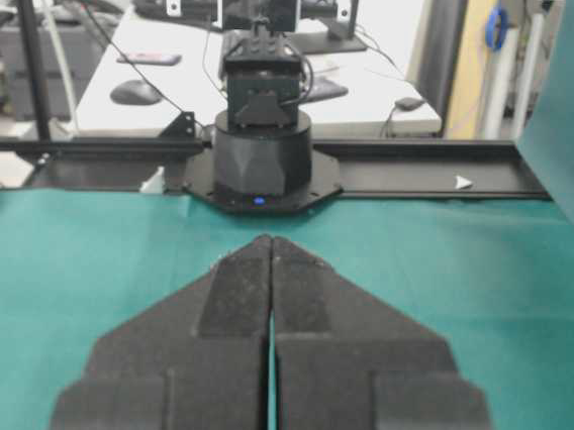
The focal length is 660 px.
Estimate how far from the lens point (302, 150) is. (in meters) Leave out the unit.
0.785
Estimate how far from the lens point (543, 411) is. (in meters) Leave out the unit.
0.519
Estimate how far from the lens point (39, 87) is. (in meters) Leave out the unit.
0.929
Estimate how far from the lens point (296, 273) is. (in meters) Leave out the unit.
0.124
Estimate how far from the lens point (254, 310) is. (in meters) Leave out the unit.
0.110
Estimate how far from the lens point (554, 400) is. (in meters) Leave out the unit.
0.530
